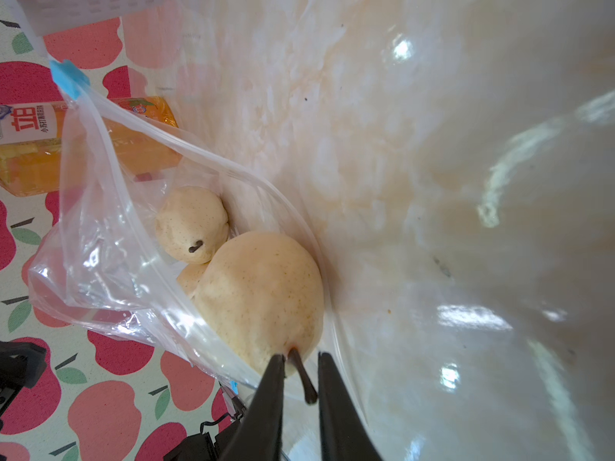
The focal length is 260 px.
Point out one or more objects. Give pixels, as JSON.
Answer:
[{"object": "open zip-top bag", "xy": [106, 246]}]

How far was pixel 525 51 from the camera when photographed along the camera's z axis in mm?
61

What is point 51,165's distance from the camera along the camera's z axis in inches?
10.56

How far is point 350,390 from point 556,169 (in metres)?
0.156

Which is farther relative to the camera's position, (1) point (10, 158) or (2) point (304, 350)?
(1) point (10, 158)

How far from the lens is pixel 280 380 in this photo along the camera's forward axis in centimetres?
8.5

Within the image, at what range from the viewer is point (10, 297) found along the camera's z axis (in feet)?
1.893

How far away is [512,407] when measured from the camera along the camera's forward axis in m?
0.089

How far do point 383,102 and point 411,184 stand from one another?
29mm

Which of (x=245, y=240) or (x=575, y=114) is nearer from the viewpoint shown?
(x=575, y=114)

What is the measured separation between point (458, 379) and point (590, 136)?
0.279 feet

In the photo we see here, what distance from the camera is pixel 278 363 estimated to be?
3.58 inches

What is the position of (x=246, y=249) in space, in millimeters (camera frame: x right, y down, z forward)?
(-32, 9, 132)

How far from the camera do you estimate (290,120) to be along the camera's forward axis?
0.138m

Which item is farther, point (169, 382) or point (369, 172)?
point (169, 382)

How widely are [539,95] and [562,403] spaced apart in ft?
0.260

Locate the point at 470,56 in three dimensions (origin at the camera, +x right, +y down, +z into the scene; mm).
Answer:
(44, -44, 69)

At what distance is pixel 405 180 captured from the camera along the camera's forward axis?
0.095 m
